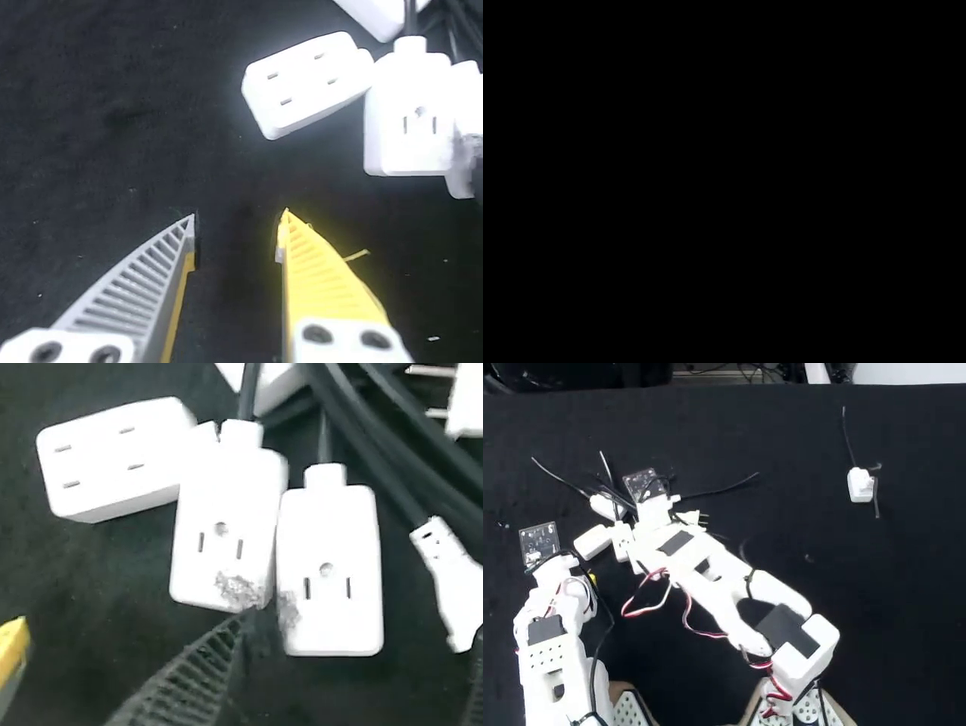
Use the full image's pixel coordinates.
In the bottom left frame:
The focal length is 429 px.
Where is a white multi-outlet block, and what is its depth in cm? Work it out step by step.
Location: (114, 457)
Endpoints: (44, 481), (189, 443)
Size in pixels = √((189 - 44)² + (481 - 443)²) = 150 px
Real size ≈ 4.7 cm
Distance from the camera = focal length · real size / size in pixels = 429 · 4.7 / 150 = 13.4 cm
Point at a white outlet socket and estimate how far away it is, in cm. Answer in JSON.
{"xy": [326, 571], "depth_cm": 12.3}
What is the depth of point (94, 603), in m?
0.16
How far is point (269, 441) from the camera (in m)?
0.14
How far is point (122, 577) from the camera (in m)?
0.15
